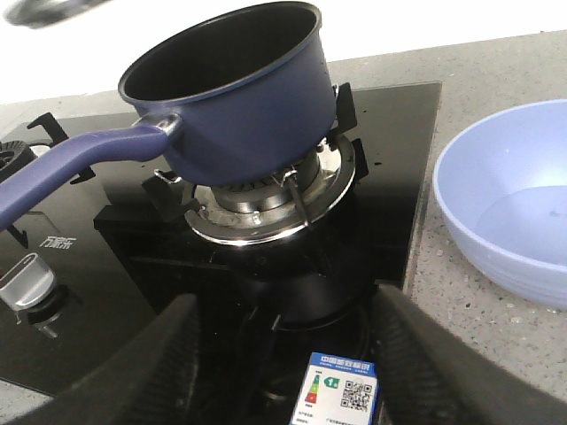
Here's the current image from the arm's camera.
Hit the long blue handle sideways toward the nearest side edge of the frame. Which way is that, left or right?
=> Left
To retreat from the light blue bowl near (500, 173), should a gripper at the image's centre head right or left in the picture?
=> Left
